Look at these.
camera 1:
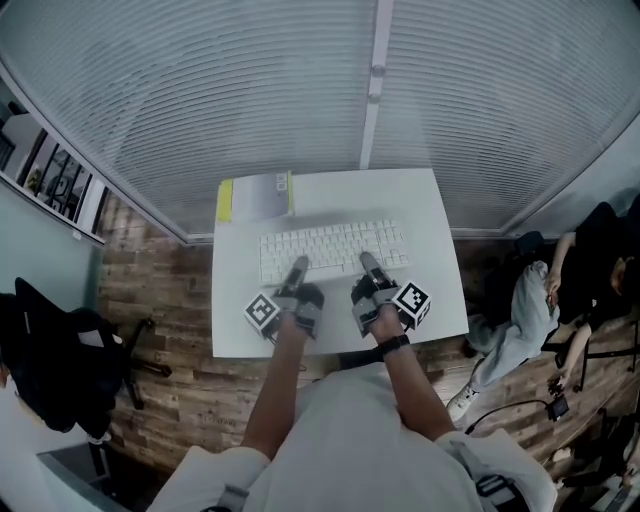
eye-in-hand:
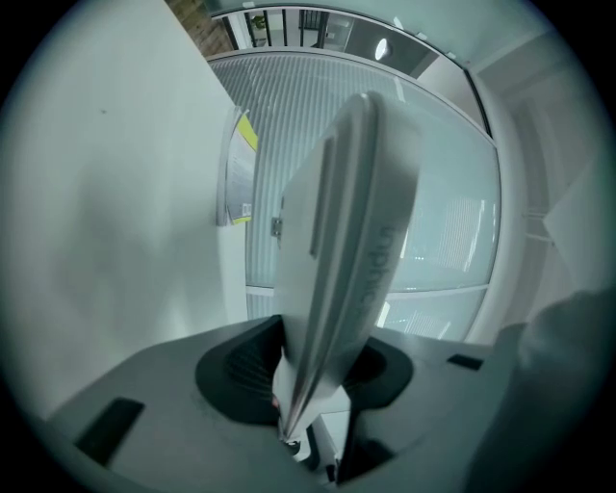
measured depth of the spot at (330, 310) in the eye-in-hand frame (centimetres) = 5
